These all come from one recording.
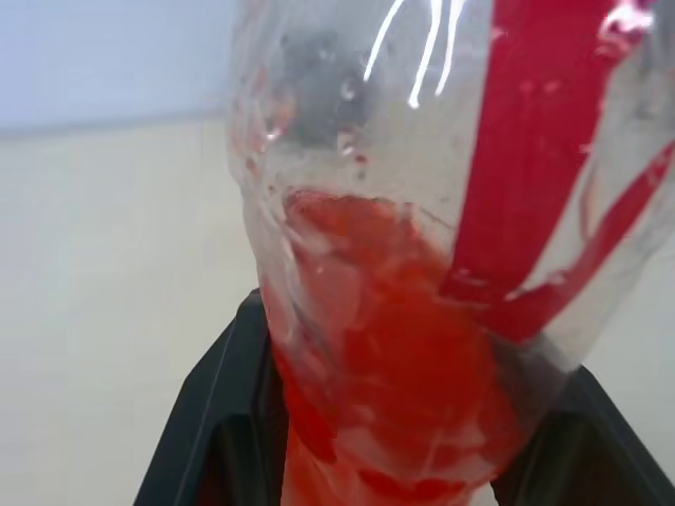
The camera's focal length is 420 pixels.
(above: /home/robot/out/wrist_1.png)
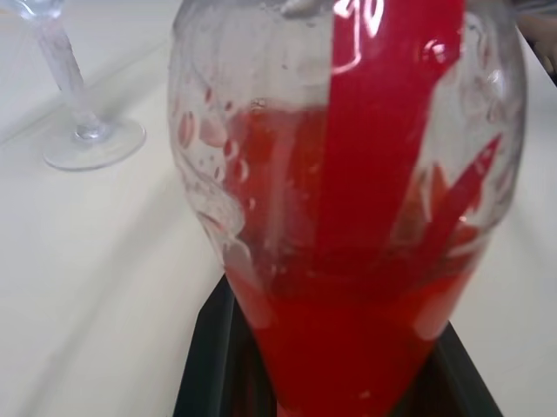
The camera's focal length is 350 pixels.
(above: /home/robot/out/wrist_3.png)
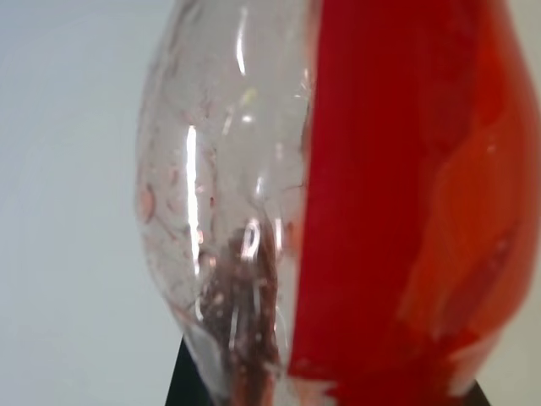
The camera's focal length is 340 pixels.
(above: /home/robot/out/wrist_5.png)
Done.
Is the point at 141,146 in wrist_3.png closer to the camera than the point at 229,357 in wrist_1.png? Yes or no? no
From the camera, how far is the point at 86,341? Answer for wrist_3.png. about 0.144 m
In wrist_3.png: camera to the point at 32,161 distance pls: about 0.233 m
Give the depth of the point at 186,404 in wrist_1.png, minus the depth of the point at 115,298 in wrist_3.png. -0.097 m
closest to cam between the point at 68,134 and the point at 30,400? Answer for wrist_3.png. the point at 30,400
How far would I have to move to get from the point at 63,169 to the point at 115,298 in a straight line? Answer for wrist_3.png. about 0.116 m
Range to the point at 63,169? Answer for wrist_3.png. about 0.225 m
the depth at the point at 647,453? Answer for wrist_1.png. about 0.063 m
